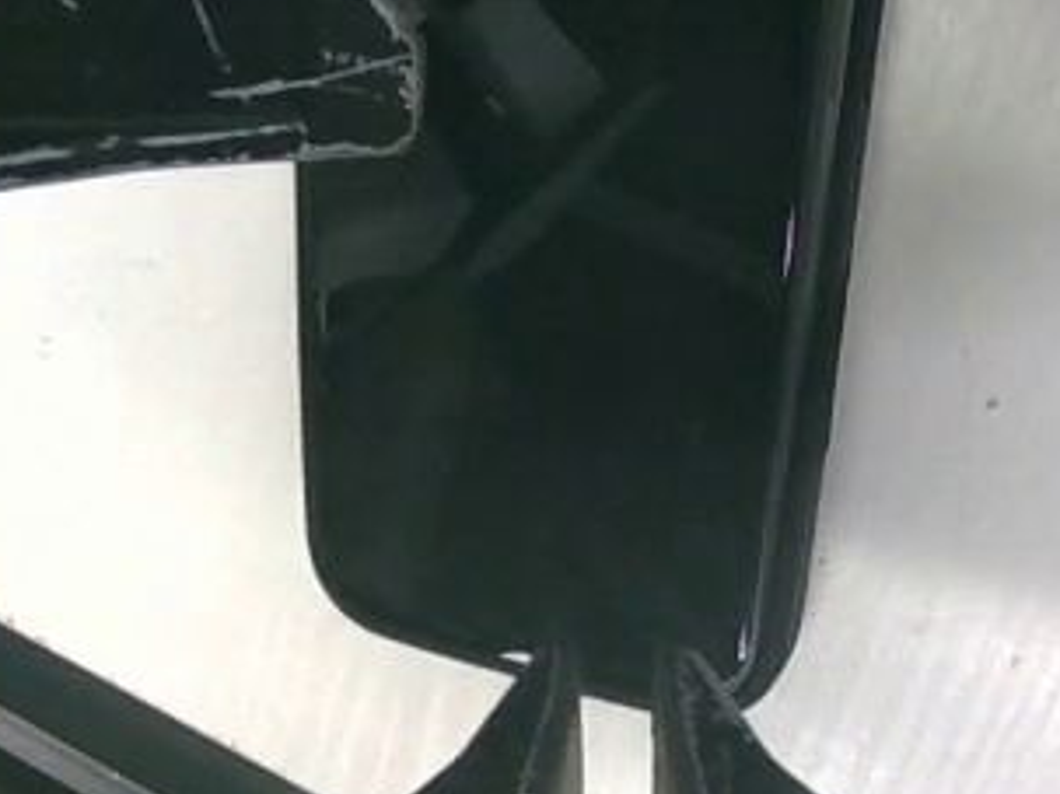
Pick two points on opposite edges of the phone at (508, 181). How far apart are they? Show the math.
True span ≈ 7.6 cm
Edge pixels: (302, 181), (855, 181)
Apparent span = 855 - 302 = 553 px
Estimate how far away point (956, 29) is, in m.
0.160
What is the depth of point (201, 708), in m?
0.242
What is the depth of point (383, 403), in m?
0.195
